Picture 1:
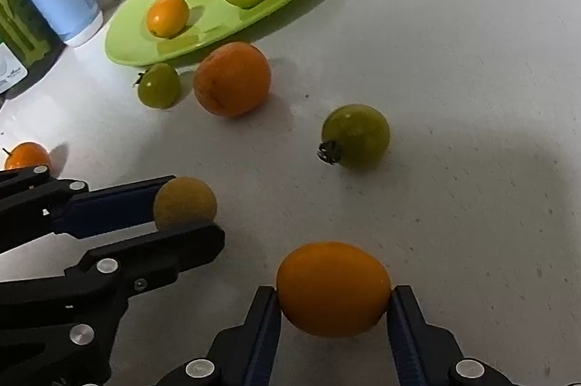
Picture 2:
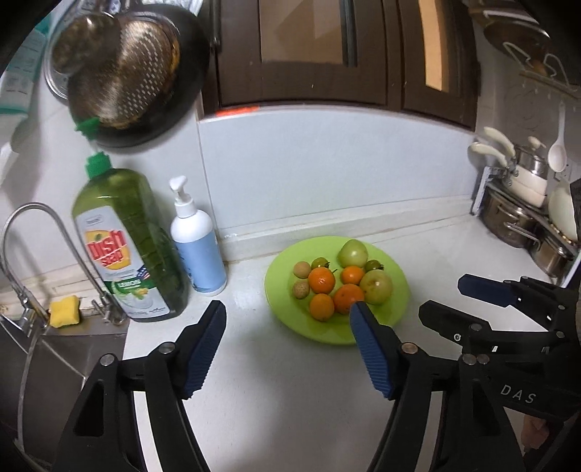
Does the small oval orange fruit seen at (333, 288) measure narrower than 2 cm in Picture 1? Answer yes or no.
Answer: No
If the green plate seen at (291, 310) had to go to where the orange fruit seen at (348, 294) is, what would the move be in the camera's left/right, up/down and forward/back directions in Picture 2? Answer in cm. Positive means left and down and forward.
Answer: -7.3, -2.4, -1.3
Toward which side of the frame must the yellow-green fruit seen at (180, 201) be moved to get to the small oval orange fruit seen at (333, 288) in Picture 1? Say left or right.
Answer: right
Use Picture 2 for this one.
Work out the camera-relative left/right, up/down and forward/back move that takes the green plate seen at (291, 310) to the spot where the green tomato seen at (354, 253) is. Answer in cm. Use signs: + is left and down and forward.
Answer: -9.9, -7.6, 4.6
